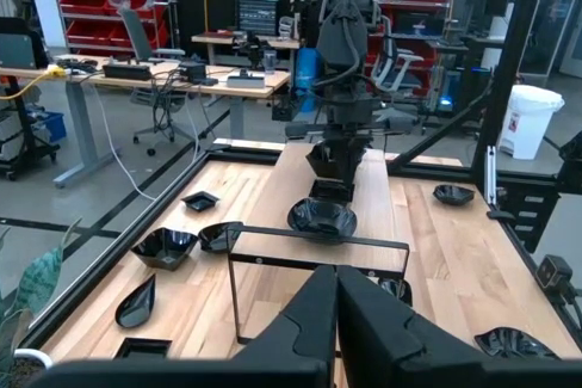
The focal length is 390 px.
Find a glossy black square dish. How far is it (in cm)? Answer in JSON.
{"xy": [165, 246], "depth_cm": 66.1}
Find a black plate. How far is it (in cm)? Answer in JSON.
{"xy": [451, 195], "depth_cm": 91.1}
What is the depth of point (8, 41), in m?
2.256
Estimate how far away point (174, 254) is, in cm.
64.8
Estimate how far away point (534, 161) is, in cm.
348.2
